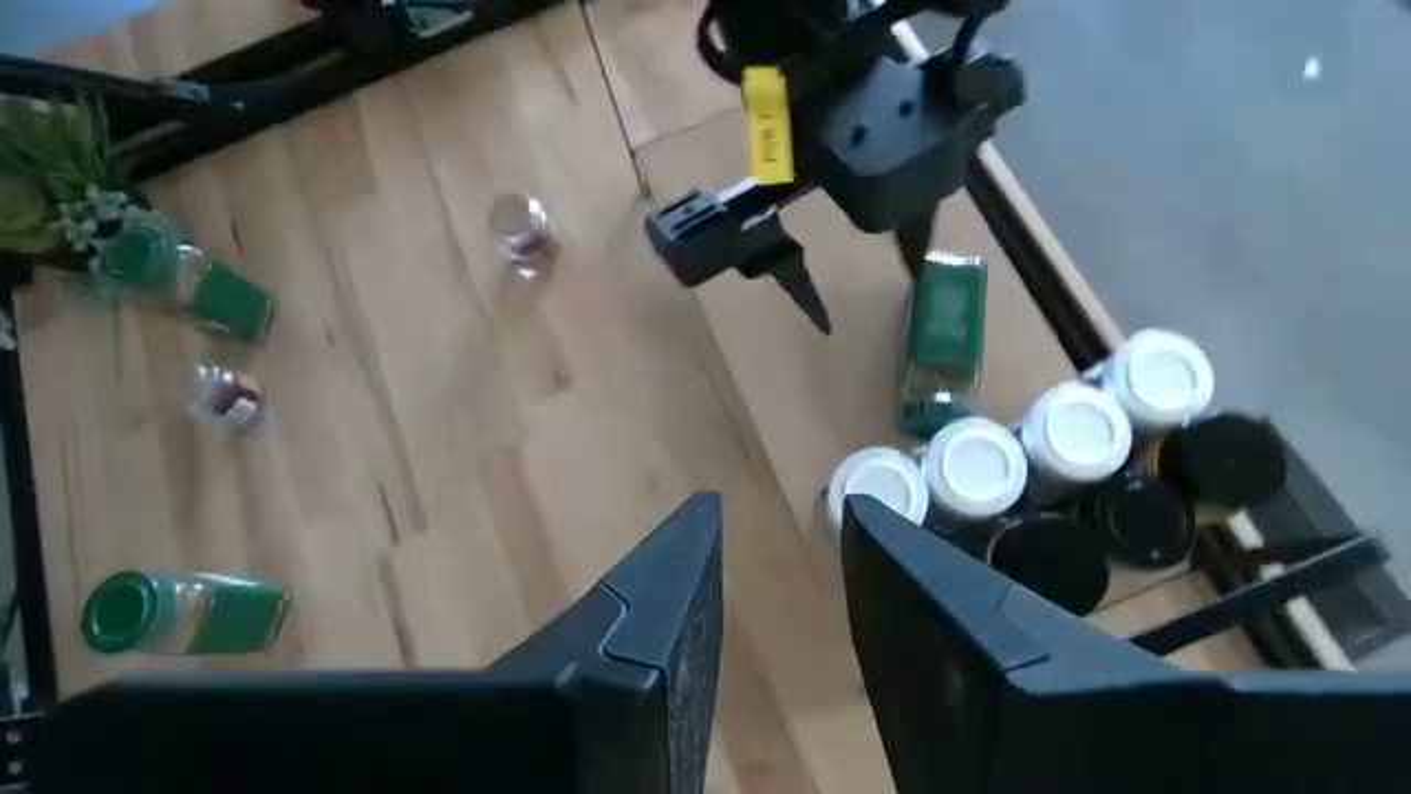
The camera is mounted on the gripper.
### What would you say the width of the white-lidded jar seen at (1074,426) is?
around 4.8 cm

